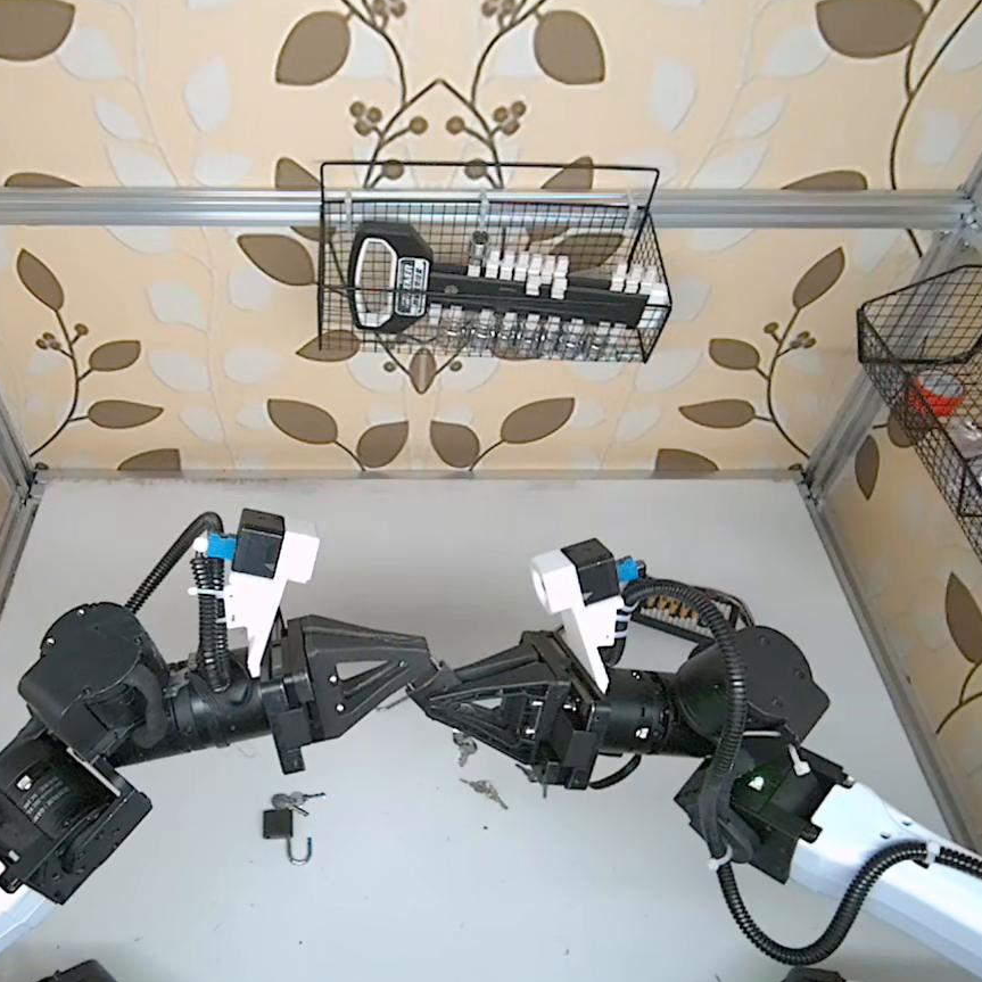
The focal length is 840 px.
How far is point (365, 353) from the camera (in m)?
1.13
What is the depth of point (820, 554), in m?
1.15
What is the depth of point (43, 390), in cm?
115.7
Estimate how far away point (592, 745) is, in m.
0.51
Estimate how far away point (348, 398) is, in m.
1.16
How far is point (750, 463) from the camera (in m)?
1.25
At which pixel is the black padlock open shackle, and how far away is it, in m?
(275, 823), 0.897 m
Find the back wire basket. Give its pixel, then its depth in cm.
(467, 258), 82.9 cm
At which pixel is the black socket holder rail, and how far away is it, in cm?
(395, 285), 86.0 cm
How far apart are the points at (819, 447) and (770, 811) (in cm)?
86.4
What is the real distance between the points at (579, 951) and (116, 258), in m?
0.92
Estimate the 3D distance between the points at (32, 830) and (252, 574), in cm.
18.6
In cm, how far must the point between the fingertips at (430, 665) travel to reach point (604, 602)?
11.5
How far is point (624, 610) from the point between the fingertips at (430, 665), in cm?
12.8
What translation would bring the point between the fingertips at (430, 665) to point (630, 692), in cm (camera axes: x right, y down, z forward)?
13.1, 1.9, 0.9
